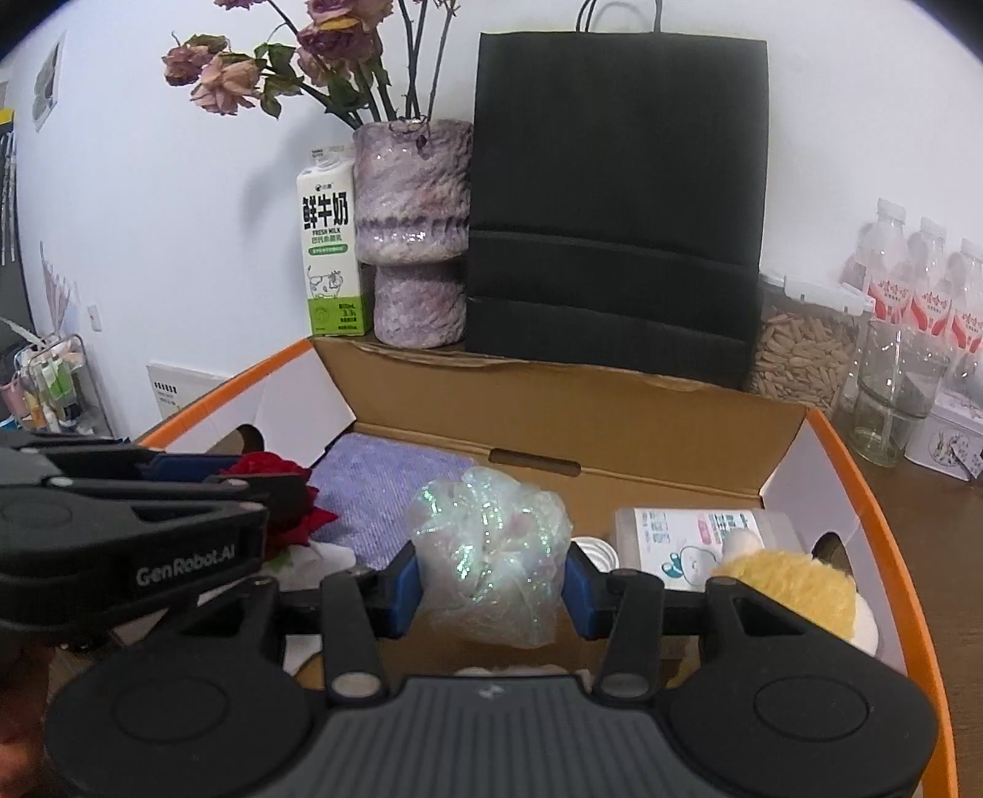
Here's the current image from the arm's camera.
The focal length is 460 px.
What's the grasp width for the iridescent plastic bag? 4.1 centimeters
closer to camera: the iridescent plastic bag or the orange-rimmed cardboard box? the iridescent plastic bag
